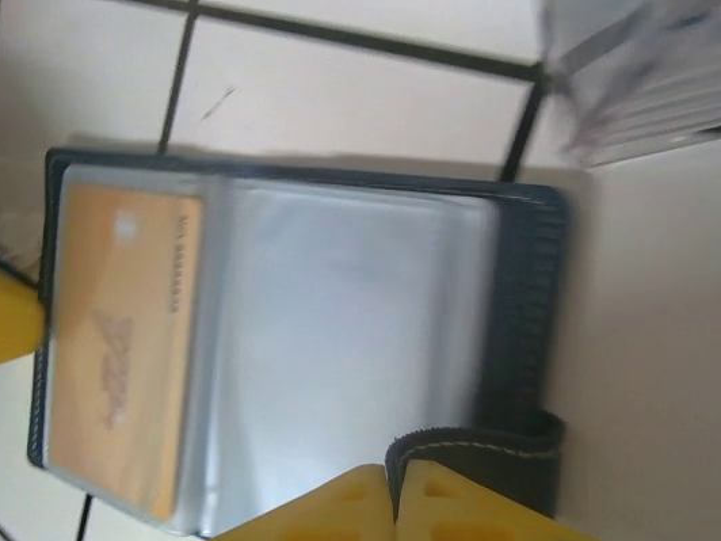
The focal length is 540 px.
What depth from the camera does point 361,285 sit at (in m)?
0.114

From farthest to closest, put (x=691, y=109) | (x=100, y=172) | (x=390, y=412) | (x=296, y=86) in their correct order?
(x=100, y=172) → (x=296, y=86) → (x=390, y=412) → (x=691, y=109)

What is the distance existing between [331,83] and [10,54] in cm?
13.9

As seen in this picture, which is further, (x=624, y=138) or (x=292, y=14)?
(x=292, y=14)

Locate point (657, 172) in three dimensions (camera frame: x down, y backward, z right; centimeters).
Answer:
(-1.7, -9.2, 5.2)

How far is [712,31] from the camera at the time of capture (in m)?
0.088

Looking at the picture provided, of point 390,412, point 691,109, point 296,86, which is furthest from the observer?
point 296,86

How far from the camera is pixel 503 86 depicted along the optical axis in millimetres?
107

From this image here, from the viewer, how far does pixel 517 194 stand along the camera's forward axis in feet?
0.336

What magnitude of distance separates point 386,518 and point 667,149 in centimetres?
7.7

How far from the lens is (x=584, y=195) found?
0.099m

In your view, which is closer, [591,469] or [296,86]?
[591,469]

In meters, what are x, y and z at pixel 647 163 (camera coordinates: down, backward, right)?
(-0.019, -0.093, 0.051)

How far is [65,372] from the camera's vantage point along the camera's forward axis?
165mm

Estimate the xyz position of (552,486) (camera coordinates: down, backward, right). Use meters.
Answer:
(0.041, -0.099, 0.037)

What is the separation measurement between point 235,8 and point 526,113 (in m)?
0.084

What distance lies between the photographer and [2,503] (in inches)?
8.17

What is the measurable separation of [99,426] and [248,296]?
69 millimetres

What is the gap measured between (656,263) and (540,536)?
0.054 meters

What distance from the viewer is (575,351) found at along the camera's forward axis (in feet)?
0.326

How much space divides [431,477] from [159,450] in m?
0.090

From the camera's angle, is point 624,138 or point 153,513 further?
point 153,513

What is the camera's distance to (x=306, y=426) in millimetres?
122
